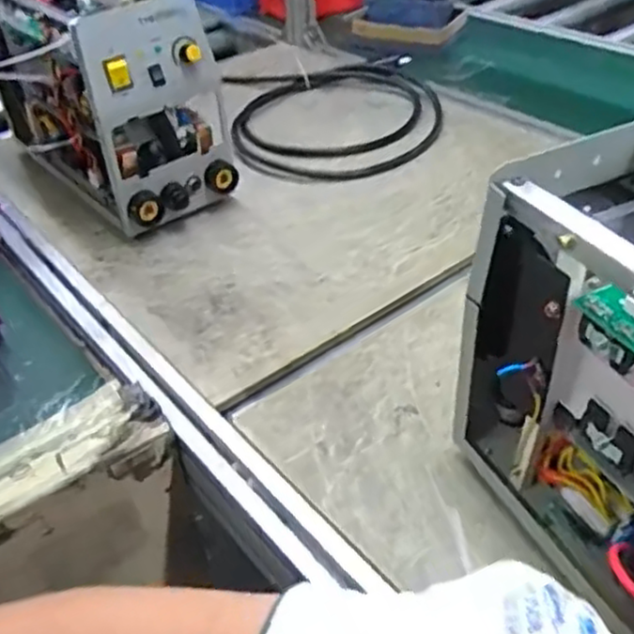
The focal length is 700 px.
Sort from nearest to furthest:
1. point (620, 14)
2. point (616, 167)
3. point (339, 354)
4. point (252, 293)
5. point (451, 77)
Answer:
point (616, 167)
point (339, 354)
point (252, 293)
point (451, 77)
point (620, 14)

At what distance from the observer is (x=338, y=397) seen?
0.602 m

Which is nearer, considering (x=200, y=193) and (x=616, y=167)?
(x=616, y=167)

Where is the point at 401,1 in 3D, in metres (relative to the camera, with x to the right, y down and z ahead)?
(0.149, -0.558, 1.242)

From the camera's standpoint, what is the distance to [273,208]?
0.845 metres

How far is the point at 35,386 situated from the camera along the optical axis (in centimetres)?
61.9

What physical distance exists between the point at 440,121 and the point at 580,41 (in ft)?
1.345

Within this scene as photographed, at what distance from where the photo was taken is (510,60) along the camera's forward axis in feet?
3.788

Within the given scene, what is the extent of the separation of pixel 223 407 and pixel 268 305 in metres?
0.139

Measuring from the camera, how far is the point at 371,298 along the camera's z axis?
2.323 ft

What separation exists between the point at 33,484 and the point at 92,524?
0.065 m

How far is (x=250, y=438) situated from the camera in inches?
22.81

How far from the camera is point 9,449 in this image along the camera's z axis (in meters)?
0.560

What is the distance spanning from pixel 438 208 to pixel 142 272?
0.346 meters

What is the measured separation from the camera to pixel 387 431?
57.1cm

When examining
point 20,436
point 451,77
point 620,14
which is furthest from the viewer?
point 620,14

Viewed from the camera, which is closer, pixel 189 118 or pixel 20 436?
pixel 20 436

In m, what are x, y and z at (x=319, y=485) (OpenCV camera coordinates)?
(0.002, 0.129, 0.536)

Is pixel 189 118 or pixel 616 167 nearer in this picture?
pixel 616 167

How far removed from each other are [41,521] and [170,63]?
0.471 metres

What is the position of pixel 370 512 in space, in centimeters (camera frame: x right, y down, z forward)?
(3.9, 14.3, 51.3)

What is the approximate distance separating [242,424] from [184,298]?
18.5 centimetres

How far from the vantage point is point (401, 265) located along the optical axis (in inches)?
29.39
